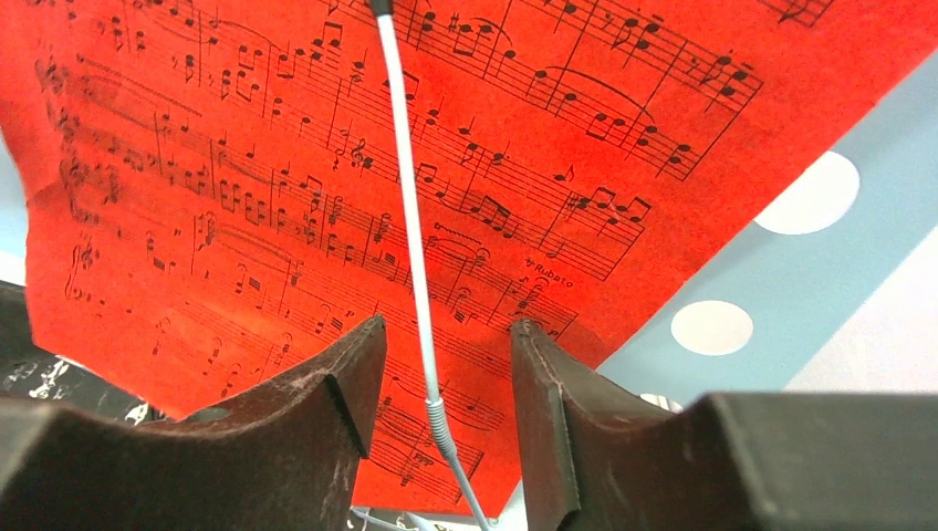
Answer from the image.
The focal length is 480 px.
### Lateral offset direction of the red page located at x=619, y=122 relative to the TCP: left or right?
right

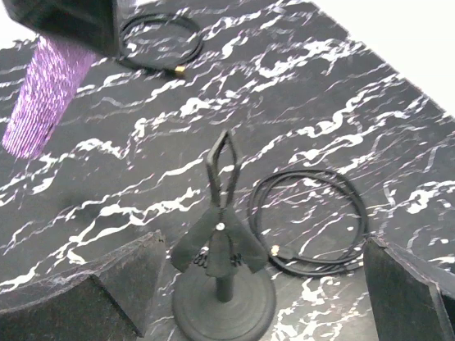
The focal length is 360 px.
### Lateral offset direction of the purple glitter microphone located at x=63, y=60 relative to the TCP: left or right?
left

